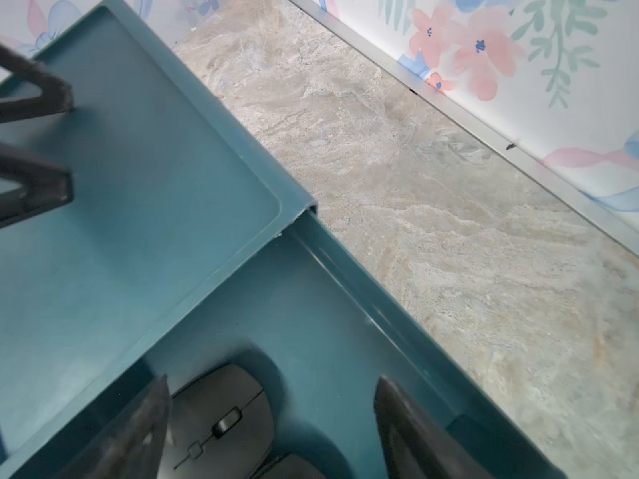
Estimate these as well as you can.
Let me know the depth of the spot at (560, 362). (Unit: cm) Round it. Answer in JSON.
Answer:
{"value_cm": 32}
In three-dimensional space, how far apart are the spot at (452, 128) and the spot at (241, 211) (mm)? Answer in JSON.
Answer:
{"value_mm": 363}
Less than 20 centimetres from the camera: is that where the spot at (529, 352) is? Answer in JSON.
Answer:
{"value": false}
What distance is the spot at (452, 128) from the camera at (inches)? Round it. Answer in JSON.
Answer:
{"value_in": 15}
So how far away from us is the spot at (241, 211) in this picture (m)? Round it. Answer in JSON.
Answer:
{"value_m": 0.13}
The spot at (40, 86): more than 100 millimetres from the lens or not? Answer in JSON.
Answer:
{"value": true}
